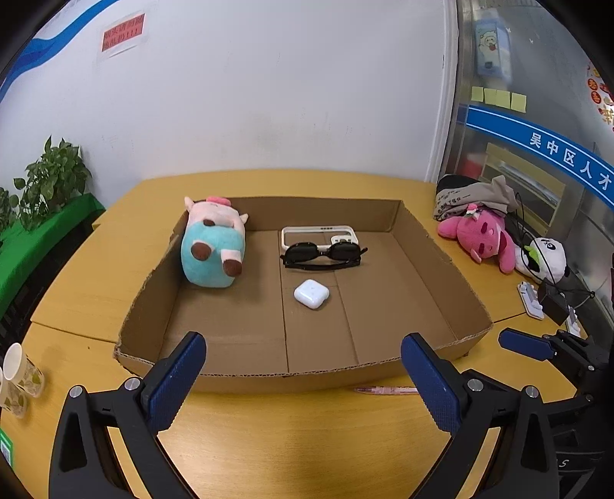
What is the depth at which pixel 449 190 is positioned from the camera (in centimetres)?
67.0

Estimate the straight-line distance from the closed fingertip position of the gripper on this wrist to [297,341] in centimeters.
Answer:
17.7

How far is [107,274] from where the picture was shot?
0.363 m

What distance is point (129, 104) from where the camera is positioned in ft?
1.976

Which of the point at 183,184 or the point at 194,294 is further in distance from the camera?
the point at 183,184

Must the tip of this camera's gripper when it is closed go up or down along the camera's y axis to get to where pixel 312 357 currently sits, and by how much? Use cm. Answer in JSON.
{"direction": "down", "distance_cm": 8.0}

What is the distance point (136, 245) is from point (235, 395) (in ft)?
1.374

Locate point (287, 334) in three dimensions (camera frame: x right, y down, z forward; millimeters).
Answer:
(-22, 92, 302)

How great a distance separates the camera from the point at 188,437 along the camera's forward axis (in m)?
0.183

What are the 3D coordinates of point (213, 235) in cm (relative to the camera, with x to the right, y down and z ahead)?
(-12.4, -3.9, 30.7)

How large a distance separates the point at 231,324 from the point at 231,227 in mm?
148

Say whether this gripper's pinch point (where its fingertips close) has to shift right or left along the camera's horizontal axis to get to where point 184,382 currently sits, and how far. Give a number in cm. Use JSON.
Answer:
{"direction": "left", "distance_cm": 5.0}

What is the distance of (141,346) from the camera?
220 millimetres

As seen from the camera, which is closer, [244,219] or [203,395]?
[203,395]

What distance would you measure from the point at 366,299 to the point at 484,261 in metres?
0.391

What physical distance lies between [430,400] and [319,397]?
0.196 m

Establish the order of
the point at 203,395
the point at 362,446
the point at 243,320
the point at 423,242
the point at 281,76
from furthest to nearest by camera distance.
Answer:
the point at 281,76 → the point at 423,242 → the point at 243,320 → the point at 203,395 → the point at 362,446

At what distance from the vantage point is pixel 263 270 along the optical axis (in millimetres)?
397

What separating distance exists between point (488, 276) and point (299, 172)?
743 millimetres

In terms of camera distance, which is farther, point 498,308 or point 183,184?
point 183,184

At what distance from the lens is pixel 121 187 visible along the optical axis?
2.700 ft

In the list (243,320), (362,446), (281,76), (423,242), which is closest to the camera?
(362,446)

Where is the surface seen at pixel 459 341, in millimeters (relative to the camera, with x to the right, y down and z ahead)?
(174, 85, 213)

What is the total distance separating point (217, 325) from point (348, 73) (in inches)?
36.71

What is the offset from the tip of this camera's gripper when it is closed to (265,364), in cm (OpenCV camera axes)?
(-4.5, 8.5, 13.5)

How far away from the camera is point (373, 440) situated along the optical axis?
196 mm

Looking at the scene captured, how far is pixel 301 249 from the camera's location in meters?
0.390
